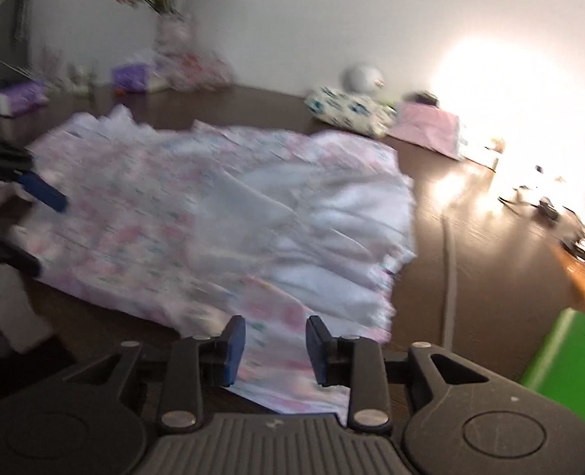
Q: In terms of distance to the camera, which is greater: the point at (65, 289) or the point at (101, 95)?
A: The point at (101, 95) is the more distant one.
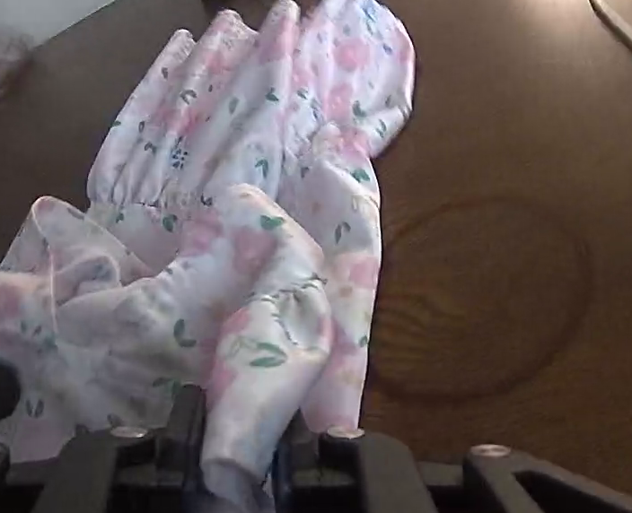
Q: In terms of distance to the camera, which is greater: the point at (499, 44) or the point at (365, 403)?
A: The point at (499, 44) is the more distant one.
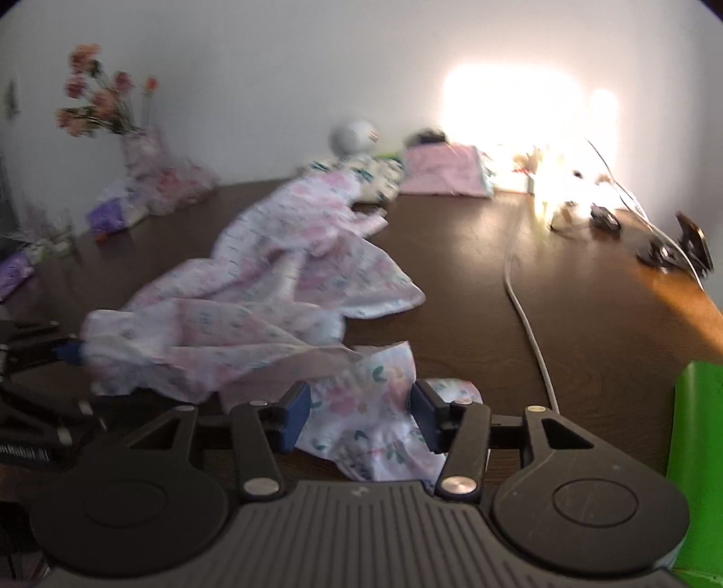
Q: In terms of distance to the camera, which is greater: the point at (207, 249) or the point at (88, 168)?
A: The point at (88, 168) is the more distant one.
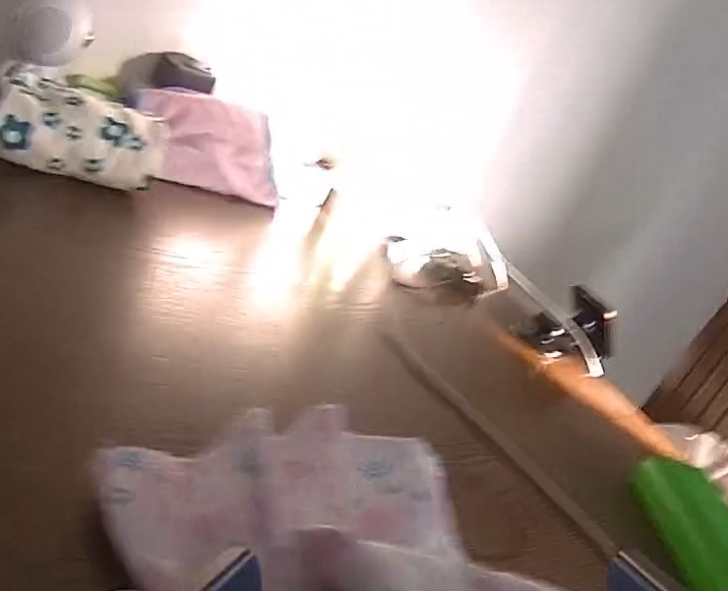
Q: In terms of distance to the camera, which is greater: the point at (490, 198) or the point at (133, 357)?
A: The point at (490, 198) is the more distant one.
